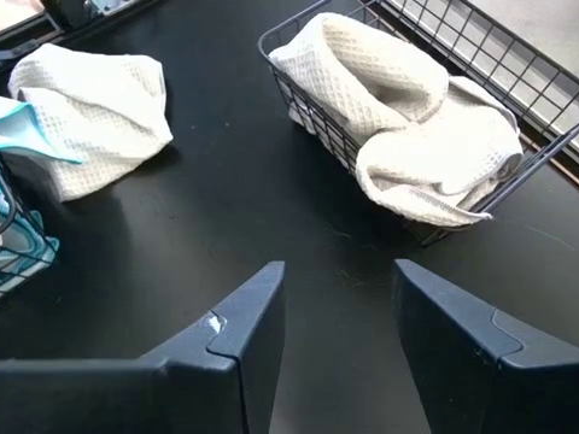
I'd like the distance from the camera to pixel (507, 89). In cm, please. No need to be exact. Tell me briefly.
50 centimetres or so.

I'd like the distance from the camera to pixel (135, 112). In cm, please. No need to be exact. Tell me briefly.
48 centimetres or so.

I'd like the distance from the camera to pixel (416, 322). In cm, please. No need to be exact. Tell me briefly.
9 centimetres or so.

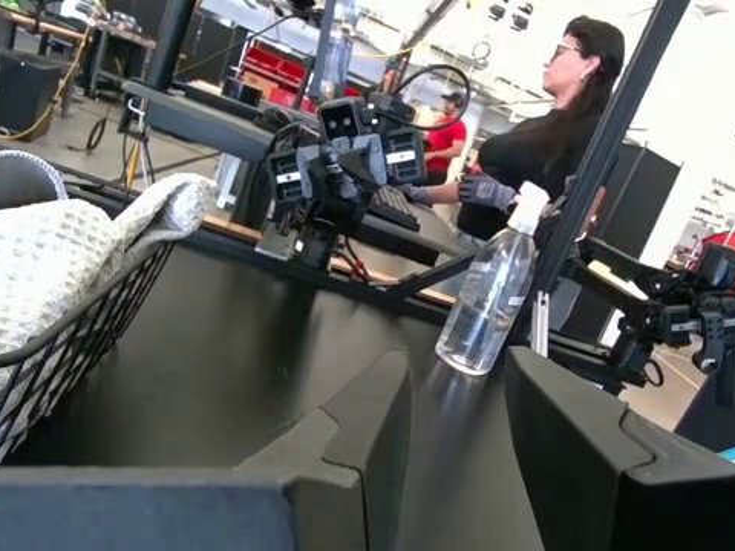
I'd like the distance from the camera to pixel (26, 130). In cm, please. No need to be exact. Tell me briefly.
410 centimetres or so.

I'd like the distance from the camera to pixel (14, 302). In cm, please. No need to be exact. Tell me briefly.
23 centimetres or so.

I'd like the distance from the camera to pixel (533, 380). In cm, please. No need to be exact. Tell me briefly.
8 centimetres or so.

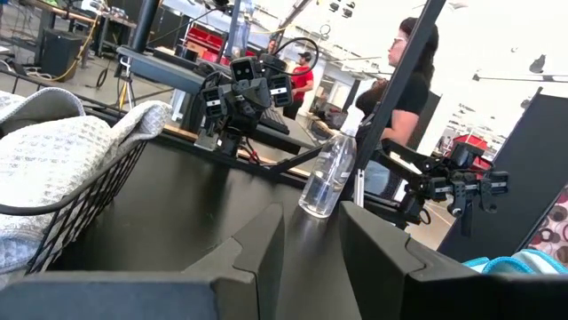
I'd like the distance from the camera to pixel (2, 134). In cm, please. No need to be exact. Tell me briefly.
23 centimetres or so.

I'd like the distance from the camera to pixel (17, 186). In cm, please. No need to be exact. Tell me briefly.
20 centimetres or so.

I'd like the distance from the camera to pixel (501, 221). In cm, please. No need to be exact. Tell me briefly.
211 centimetres or so.

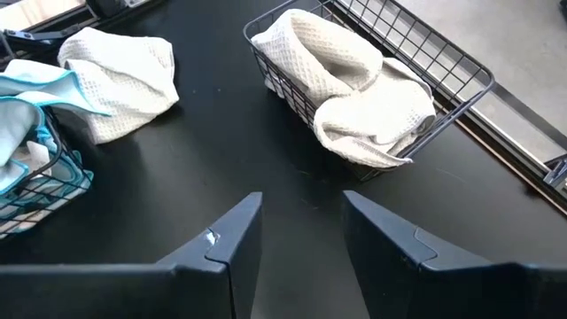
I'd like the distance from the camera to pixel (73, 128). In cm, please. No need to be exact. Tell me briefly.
48 centimetres or so.

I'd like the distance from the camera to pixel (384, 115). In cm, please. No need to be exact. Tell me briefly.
39 centimetres or so.

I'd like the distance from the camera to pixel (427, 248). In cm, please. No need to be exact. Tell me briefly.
7 centimetres or so.

